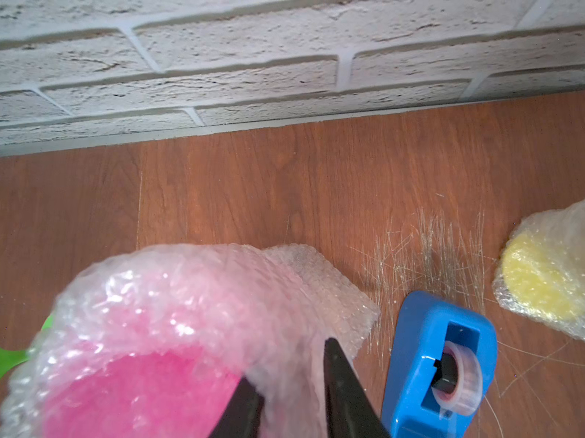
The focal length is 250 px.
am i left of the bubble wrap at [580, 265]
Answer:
yes
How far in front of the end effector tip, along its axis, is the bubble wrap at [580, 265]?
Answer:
approximately 6.6 cm
